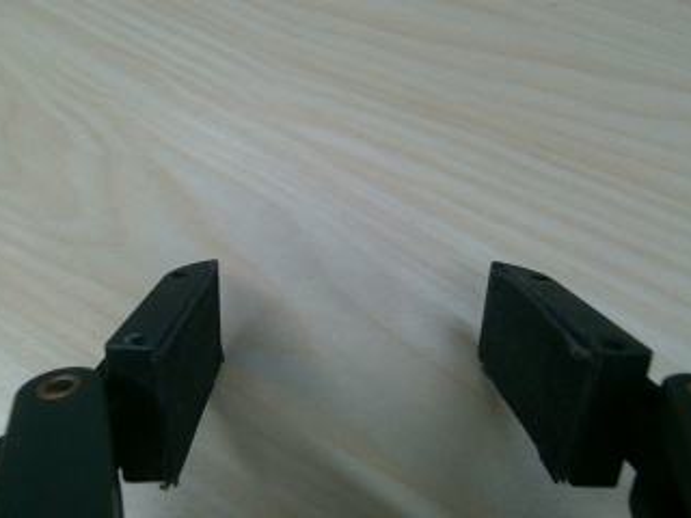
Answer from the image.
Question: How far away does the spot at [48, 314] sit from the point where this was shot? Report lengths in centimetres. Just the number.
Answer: 10.8

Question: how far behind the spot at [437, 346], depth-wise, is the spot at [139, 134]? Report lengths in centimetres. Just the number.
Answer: 2.4

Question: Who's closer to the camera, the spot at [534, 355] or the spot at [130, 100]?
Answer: spot at [534, 355]

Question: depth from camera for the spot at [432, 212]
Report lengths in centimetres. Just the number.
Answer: 12.8

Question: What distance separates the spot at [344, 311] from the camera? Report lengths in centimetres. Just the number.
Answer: 11.3

